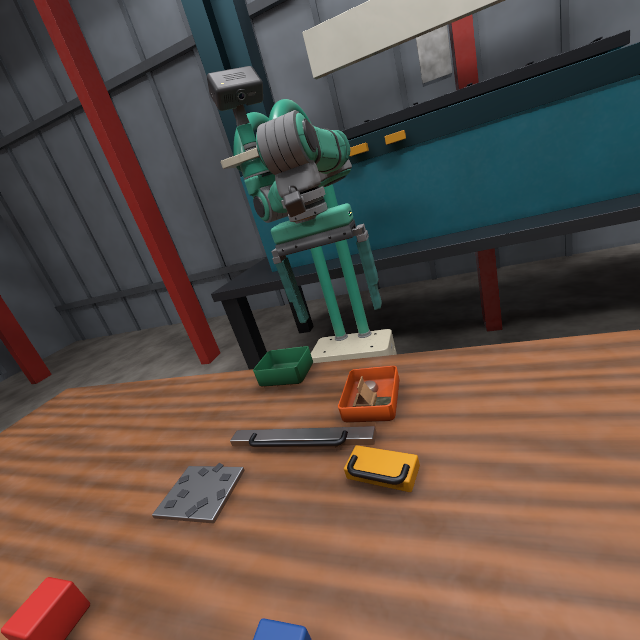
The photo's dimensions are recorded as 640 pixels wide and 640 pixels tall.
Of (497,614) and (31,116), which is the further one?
(31,116)

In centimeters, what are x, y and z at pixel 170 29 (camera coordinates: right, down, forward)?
(-146.0, -283.7, 339.3)

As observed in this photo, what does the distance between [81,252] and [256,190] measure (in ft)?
16.079

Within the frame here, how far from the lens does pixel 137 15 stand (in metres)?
3.420

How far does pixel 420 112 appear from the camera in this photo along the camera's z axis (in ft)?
5.826

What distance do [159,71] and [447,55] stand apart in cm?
311.5

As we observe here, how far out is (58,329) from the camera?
554.0 centimetres

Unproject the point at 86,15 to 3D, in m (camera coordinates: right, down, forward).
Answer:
(-2.384, -3.109, 3.548)

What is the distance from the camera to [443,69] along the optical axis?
6.279ft

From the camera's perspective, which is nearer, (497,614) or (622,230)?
(497,614)

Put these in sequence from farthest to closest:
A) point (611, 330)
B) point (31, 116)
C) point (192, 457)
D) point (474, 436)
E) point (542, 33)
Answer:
point (31, 116), point (542, 33), point (611, 330), point (192, 457), point (474, 436)

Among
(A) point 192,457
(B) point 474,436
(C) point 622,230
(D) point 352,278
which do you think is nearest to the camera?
(B) point 474,436

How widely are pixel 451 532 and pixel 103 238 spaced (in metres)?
5.459

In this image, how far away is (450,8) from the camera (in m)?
1.540

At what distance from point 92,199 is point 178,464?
16.417 feet

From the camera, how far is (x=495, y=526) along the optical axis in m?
0.400

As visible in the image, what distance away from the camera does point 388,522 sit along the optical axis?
0.441 m

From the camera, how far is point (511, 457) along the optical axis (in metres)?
0.477

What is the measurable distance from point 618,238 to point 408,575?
3915 mm

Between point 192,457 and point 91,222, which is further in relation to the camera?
point 91,222

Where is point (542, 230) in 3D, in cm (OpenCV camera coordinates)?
(103.0, -41.4, 160.8)

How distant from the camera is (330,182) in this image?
0.861 m

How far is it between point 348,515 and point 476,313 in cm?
258.6
